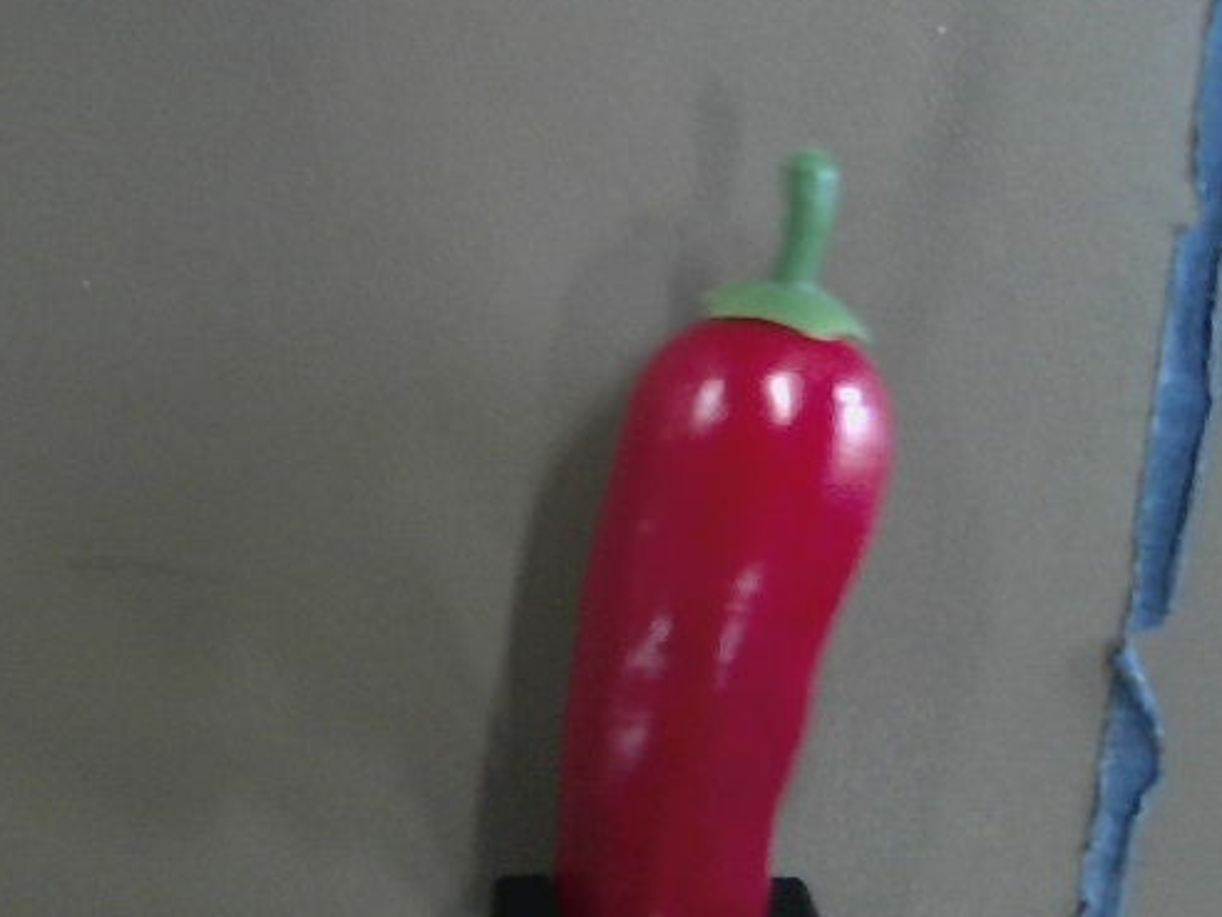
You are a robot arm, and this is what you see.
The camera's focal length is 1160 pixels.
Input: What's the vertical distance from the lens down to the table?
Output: It's 16.0 cm up.
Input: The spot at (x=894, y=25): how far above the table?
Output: It's 0.0 cm up.
